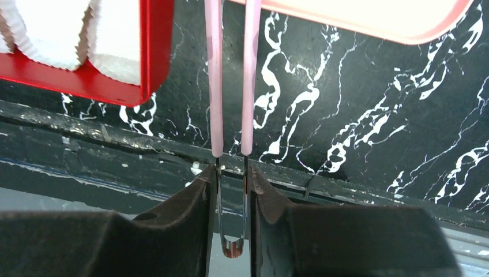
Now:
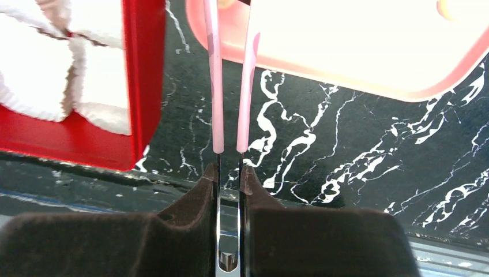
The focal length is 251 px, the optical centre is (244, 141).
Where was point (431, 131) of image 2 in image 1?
[434, 84]
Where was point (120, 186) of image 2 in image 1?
[126, 154]
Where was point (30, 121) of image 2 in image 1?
[47, 69]
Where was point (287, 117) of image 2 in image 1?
[290, 69]
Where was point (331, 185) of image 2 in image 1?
[337, 150]
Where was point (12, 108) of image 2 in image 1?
[31, 57]
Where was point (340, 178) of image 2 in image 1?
[346, 141]
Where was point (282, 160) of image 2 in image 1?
[286, 119]
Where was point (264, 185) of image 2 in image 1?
[270, 151]
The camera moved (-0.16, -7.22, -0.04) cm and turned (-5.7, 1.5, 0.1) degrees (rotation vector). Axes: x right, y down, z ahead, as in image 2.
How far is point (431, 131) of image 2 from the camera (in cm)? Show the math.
Match in image 1: (434, 84)
Lens distortion: small
With the camera's turn undone = (434, 84) rotated by (5.7, -1.5, -0.1) degrees = (429, 58)
Shift in y = 58 − 131 = -73 px
Pixels from centre = 58 − 141 = -83 px
Depth = (focal length × move down − pixels from centre × move ahead) ÷ shift = (251 × (-7.22) − (-83) × (-0.04)) ÷ (-73) = (-1812.22 − 3.32) ÷ (-73) = -1815.54 ÷ (-73) = 24.9 cm
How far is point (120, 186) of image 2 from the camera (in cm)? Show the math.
Match in image 1: (126, 154)
Lens distortion: small
With the camera's turn undone = (126, 154) rotated by (5.7, -1.5, -0.1) degrees = (118, 129)
Shift in y = 129 − 186 = -57 px
Pixels from centre = 129 − 141 = -12 px
Depth = (focal length × move down − pixels from centre × move ahead) ÷ shift = (251 × (-7.22) − (-12) × (-0.04)) ÷ (-57) = (-1812.22 − 0.48) ÷ (-57) = -1812.7 ÷ (-57) = 31.8 cm
